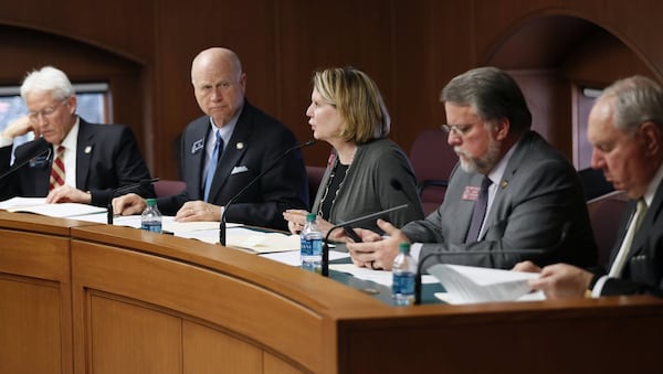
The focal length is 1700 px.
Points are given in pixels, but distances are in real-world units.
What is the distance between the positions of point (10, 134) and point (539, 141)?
14.3 feet

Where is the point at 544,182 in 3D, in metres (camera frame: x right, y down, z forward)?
(0.64, -0.01, 5.11)

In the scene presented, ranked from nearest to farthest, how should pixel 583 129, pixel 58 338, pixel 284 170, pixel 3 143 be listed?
pixel 58 338, pixel 284 170, pixel 3 143, pixel 583 129

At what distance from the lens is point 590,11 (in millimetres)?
9646

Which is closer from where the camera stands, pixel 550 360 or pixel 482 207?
pixel 550 360

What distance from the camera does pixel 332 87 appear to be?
22.2ft

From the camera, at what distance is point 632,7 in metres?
9.14

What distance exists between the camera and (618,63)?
397 inches

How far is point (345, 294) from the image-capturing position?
412 cm

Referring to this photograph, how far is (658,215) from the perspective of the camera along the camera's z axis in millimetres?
4221

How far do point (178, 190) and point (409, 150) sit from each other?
16.0 feet

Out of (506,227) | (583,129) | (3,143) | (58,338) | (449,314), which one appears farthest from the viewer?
(583,129)

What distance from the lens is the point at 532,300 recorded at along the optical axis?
3.92m

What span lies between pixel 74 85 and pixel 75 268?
6080 millimetres

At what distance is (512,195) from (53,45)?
7116 mm

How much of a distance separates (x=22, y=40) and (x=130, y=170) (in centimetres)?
339

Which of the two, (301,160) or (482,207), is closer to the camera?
(482,207)

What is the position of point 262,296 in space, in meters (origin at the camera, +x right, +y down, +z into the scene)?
(-0.19, 0.30, 4.62)

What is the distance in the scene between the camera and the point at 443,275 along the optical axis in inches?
171

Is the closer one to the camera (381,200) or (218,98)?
(381,200)

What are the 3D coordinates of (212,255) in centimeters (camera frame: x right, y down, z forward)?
(-36, 21, 515)

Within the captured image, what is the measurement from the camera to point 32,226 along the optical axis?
250 inches

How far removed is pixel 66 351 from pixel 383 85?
709cm
